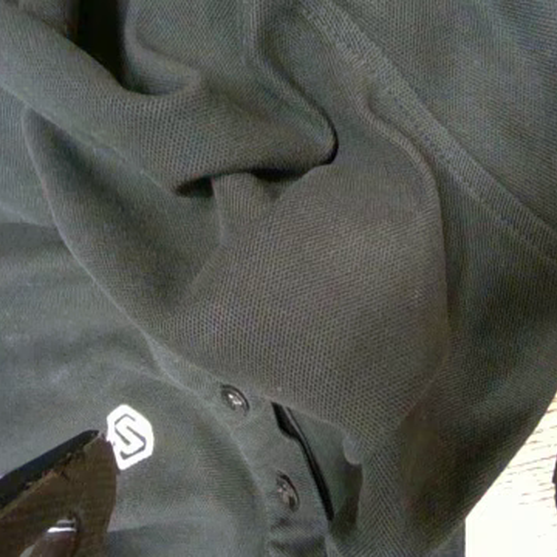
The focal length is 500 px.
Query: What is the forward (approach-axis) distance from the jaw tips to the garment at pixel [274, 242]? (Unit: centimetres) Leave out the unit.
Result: 6.4
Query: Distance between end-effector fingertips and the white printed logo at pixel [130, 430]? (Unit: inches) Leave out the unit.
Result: 5.1
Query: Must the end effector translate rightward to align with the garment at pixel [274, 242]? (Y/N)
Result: N
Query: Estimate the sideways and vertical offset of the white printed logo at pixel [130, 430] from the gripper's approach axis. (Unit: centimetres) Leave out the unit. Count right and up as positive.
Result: (-7.9, -6.4)
